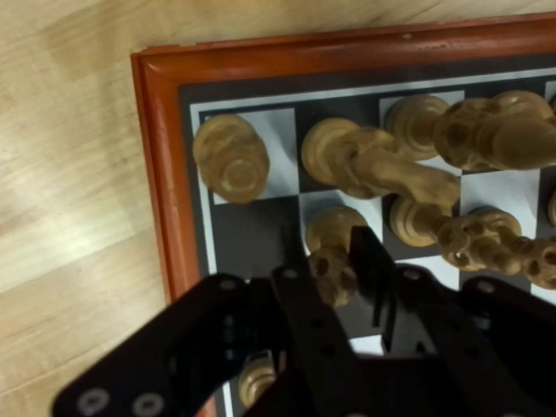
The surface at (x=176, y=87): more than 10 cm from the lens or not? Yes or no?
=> yes
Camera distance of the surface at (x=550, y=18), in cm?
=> around 20.9 cm
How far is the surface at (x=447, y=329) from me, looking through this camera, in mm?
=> around 97 mm
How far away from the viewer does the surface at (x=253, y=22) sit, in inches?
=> around 8.0 in
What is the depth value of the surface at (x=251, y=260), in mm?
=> around 208 mm
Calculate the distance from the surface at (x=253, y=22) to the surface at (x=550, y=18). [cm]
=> around 14.0 cm
